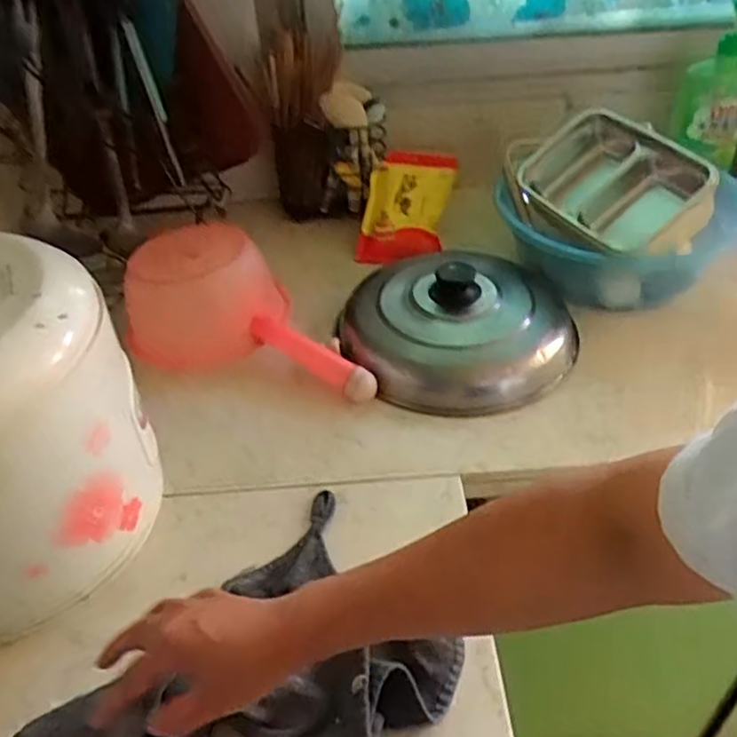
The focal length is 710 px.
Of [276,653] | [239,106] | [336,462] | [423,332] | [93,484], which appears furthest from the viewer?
[239,106]

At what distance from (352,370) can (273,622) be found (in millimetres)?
363

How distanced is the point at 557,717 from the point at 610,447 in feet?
1.997

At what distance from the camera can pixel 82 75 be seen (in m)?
0.773

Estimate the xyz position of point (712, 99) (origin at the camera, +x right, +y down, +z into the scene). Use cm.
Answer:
(47.6, -37.3, 97.9)

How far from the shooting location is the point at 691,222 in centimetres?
77.0

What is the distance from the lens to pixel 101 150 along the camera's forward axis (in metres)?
0.839

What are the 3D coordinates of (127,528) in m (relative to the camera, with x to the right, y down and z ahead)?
(-0.195, 0.130, 0.573)

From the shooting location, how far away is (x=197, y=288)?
792mm

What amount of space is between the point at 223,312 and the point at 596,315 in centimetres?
44.6

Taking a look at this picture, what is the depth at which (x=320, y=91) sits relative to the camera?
3.214ft

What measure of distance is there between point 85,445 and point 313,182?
2.082 ft

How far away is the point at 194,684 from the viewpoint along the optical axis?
0.424m

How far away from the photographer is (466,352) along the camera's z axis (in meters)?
0.743

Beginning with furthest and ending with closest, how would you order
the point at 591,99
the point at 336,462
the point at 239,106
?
the point at 591,99 → the point at 239,106 → the point at 336,462

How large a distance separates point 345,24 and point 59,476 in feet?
2.695

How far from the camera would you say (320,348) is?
767 millimetres

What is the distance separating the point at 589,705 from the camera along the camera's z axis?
1082 mm

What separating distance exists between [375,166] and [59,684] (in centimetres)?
75.7

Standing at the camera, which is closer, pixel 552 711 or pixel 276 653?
pixel 276 653

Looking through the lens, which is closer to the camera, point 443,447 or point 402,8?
point 443,447

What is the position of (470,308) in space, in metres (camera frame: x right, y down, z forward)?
(0.114, -0.067, 0.796)
